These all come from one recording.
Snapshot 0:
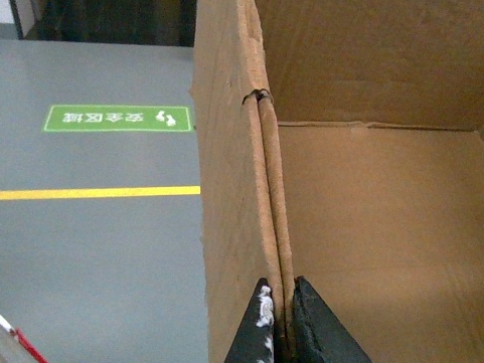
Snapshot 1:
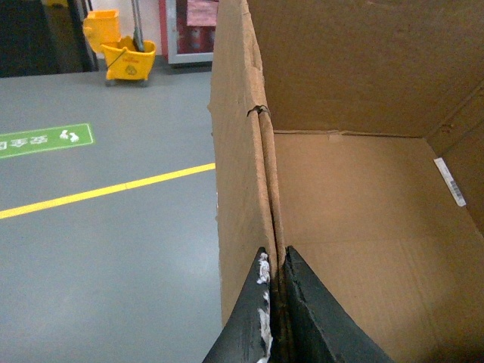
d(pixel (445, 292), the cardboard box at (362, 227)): 100 mm
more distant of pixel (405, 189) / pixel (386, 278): pixel (405, 189)
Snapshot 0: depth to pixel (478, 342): 288 mm
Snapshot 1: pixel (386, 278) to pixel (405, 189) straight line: 122 mm
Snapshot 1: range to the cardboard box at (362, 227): 322 mm
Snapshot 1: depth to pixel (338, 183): 344 mm
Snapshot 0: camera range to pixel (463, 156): 390 mm
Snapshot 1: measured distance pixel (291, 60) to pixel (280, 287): 243 mm
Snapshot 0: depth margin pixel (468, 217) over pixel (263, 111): 234 mm
